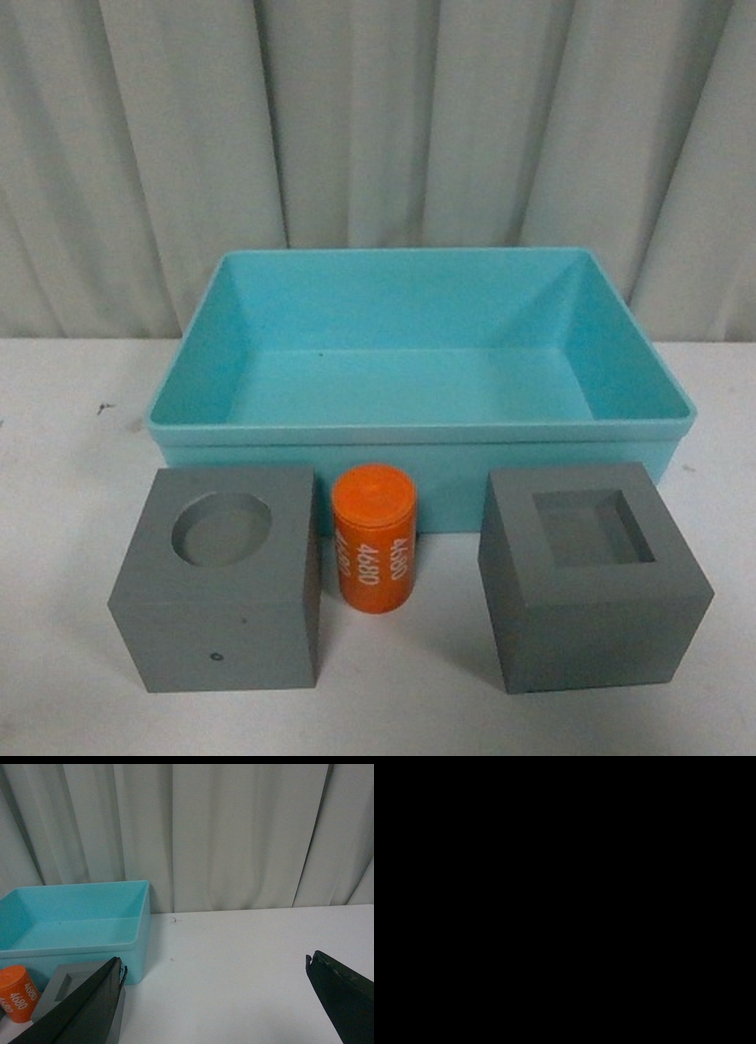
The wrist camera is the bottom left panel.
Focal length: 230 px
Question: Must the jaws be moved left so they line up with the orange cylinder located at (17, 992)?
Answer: yes

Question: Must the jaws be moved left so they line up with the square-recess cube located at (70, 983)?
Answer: yes

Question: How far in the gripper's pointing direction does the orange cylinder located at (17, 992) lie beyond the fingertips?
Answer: 5.8 in

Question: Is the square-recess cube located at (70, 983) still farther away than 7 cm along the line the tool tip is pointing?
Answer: yes

